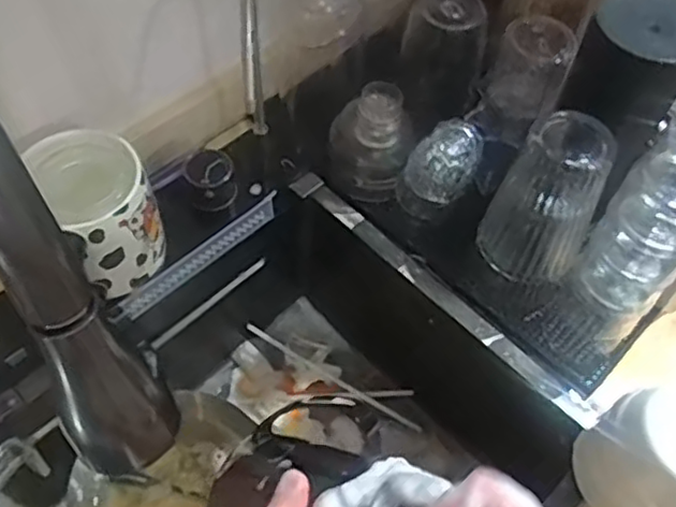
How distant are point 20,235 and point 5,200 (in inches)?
0.52

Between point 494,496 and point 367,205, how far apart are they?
0.38m

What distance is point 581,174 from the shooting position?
492 millimetres

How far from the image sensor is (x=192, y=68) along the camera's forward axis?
631mm

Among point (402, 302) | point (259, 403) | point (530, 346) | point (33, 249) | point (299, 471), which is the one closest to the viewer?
point (33, 249)

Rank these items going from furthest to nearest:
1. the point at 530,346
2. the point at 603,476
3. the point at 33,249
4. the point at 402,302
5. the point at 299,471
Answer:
the point at 402,302 > the point at 530,346 > the point at 603,476 > the point at 299,471 > the point at 33,249

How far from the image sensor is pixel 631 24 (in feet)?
1.59

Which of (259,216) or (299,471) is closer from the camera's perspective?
(299,471)

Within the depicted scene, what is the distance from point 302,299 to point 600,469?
1.281ft

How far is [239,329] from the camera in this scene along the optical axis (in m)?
0.76

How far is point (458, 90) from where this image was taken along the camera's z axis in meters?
0.68

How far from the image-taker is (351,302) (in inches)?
28.66

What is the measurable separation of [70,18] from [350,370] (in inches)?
18.16

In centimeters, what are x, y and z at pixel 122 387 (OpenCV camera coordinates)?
(-9.5, 5.9, 30.3)

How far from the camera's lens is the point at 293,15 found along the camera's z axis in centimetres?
58.1

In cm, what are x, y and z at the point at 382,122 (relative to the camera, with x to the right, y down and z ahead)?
(4.1, -11.9, 62.4)

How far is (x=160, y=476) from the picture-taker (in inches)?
26.57

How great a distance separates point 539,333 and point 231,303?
331 millimetres

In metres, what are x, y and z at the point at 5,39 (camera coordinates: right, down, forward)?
(-0.240, -0.155, 0.494)

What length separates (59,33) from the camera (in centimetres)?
51.8

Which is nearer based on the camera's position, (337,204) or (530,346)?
(530,346)

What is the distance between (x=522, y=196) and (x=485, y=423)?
0.844ft

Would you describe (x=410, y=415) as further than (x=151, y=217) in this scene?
Yes
